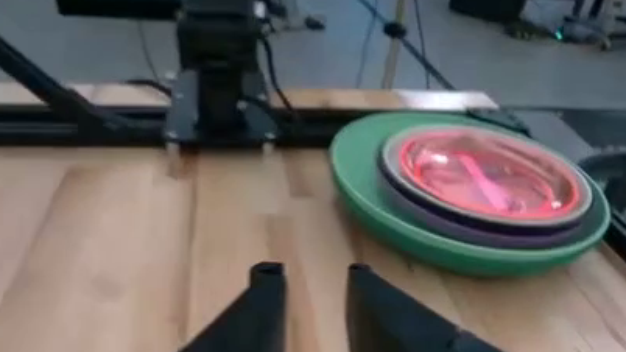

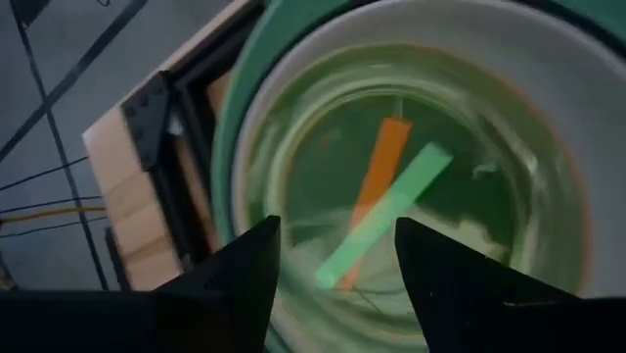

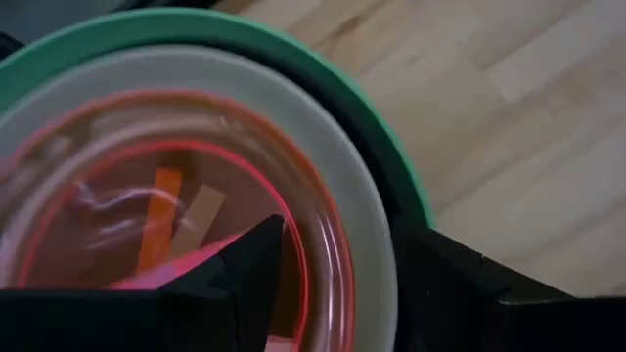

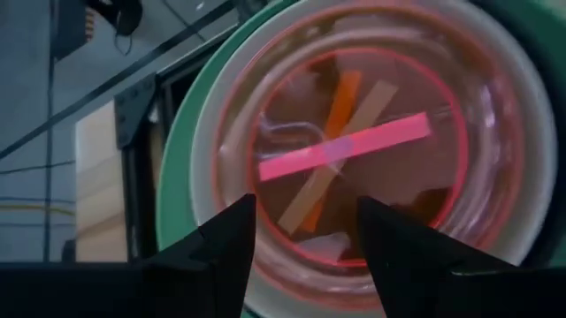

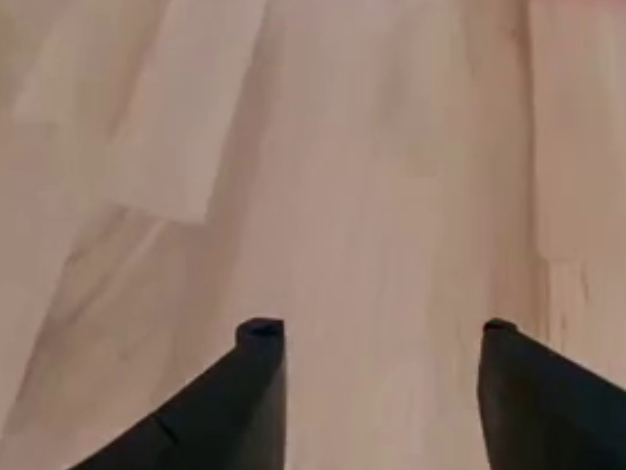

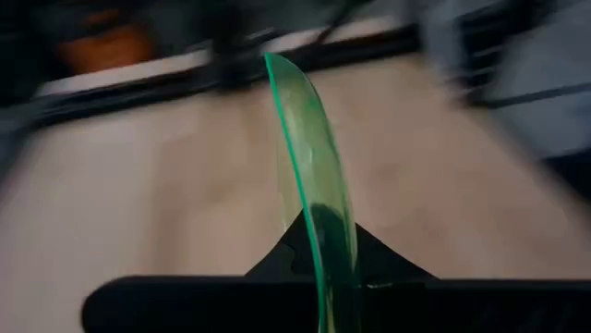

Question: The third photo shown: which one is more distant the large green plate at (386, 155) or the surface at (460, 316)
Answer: It would be the large green plate at (386, 155).

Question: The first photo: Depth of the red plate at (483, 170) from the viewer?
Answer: Maybe 48.7 centimeters.

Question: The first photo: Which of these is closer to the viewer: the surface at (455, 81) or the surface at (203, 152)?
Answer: The closer one is the surface at (203, 152).

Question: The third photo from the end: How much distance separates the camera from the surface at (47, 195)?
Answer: Close to 195.5 centimeters.

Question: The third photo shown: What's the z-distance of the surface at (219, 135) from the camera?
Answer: Maybe 14.1 centimeters.

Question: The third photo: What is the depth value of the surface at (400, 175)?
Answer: Roughly 12.2 centimeters from the viewpoint.

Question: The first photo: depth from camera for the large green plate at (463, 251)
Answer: I'd say 38.8 centimeters.

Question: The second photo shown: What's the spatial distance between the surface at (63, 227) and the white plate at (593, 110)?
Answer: Straight line: 272.3 centimeters.

